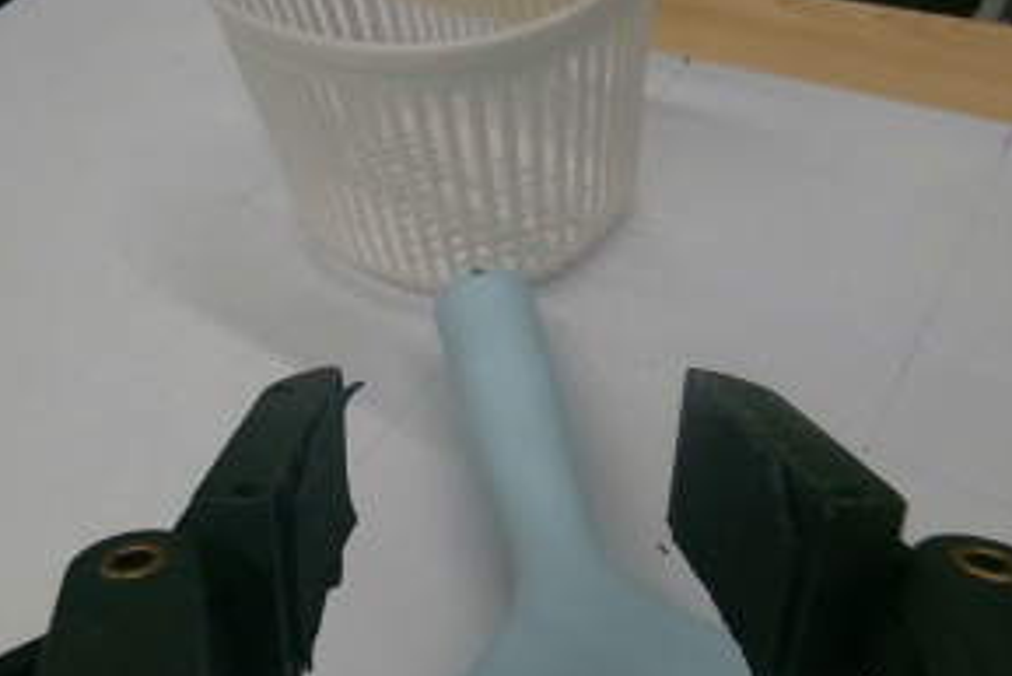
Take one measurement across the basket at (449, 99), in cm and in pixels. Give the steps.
Actual size ≈ 11.3 cm
Edges: (271, 140), (639, 140)
Size in the image = 639 − 271 = 368 px
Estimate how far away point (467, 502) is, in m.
0.212
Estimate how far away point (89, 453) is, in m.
0.244
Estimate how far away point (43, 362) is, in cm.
27.1
